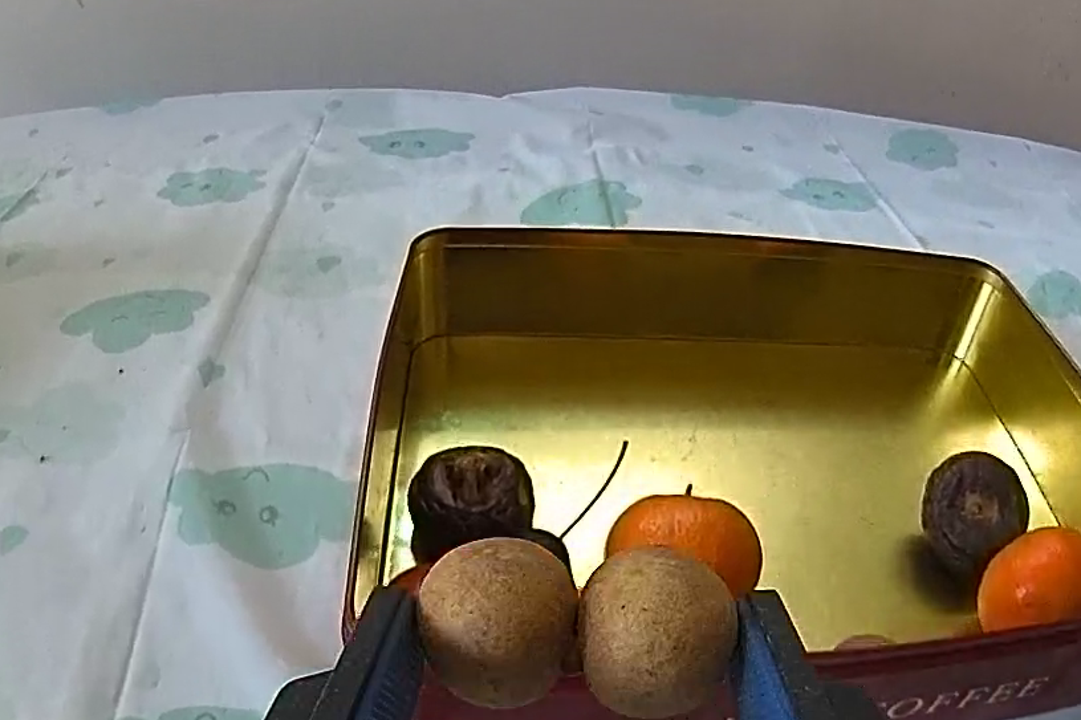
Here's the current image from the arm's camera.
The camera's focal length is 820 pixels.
Leave the rightmost of the two items and take the other. Which one gets taken, the dark wrinkled fruit at (976, 505) or the small brown round longan-like fruit at (498, 601)?
A) the small brown round longan-like fruit
B) the dark wrinkled fruit
A
To put the small brown round longan-like fruit at (498, 601) on the opposite side of the dark wrinkled fruit at (976, 505) in the camera's view, should it be moved left or right?
A) left
B) right
B
